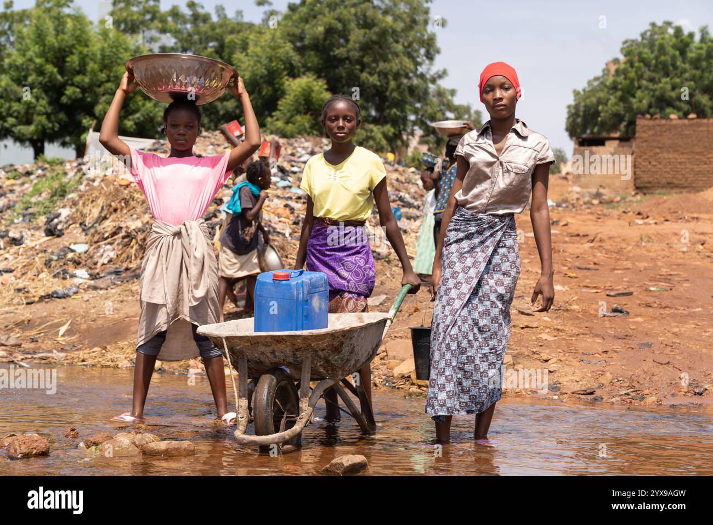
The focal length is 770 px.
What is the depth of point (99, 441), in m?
3.678
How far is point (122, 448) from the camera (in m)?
3.582
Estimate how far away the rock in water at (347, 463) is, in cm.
319.7
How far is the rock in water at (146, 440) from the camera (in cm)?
368.5
